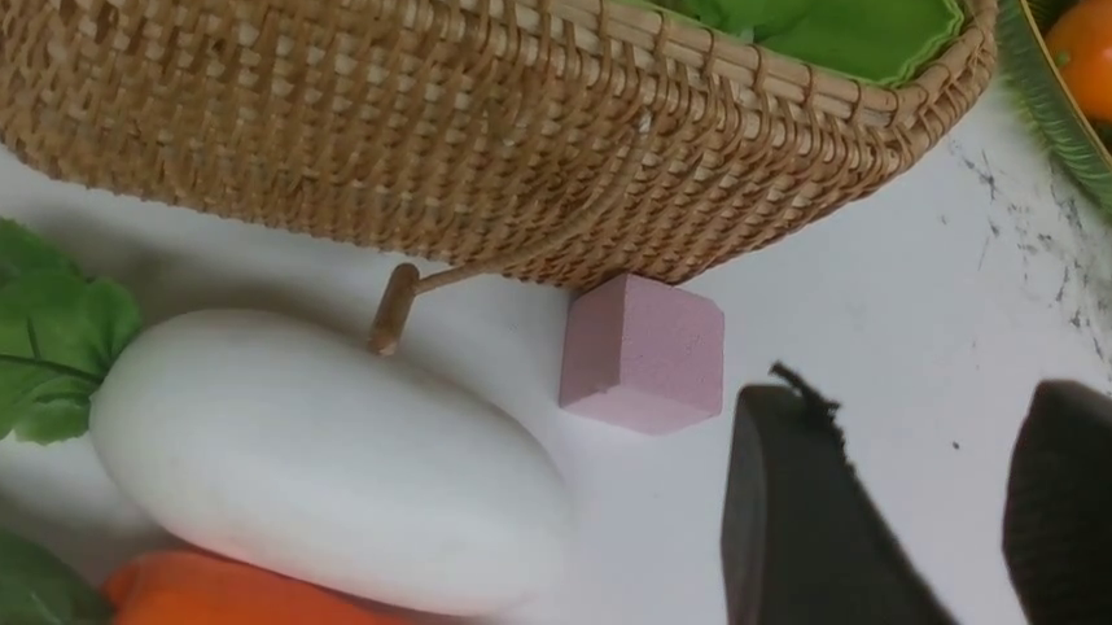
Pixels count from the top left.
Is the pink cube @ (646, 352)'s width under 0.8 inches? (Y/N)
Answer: N
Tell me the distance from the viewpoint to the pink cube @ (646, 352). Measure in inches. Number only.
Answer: 13.5
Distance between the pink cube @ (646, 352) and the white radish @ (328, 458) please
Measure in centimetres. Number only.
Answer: 11.2
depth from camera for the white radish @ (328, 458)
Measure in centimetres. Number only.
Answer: 27.0
